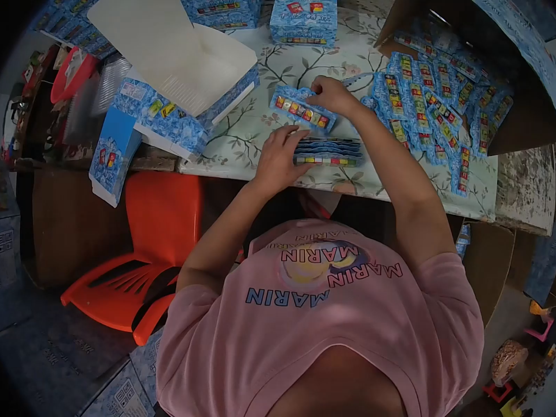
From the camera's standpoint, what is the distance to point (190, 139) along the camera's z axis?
40.8 cm

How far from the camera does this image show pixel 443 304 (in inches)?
5.93

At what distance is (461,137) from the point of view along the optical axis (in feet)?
1.278

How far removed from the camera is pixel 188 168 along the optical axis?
1.522 feet

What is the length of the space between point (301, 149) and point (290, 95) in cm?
13.7

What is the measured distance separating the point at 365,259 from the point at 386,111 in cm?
34.4

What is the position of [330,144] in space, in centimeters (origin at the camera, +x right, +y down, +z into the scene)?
(9.4, -11.9, 37.5)

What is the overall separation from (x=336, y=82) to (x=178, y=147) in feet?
1.138

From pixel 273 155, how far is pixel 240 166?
0.389ft

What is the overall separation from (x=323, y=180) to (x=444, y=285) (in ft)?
1.036

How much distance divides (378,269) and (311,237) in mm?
147

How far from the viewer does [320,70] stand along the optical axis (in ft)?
1.403

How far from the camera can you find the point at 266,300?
0.708 ft

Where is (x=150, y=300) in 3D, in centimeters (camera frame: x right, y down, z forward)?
(-32.3, 22.3, 43.1)

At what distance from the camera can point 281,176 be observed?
0.370 meters

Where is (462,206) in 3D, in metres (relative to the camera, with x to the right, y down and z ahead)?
(0.472, -0.010, 0.399)

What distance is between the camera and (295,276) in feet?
0.806

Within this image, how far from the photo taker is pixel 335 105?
0.340 m
